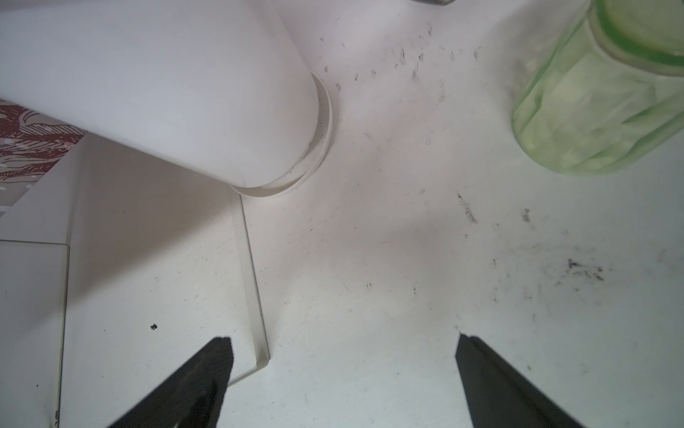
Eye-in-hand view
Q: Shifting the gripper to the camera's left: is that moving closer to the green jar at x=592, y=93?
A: no
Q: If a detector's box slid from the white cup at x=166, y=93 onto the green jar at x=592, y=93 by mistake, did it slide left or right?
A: right
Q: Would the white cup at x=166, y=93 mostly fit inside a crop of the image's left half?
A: yes
